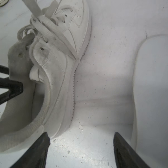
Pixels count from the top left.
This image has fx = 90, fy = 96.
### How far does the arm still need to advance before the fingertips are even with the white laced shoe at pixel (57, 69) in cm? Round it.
approx. 6 cm

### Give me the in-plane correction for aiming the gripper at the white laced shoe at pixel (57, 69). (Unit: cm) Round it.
left: 3 cm and up: 5 cm

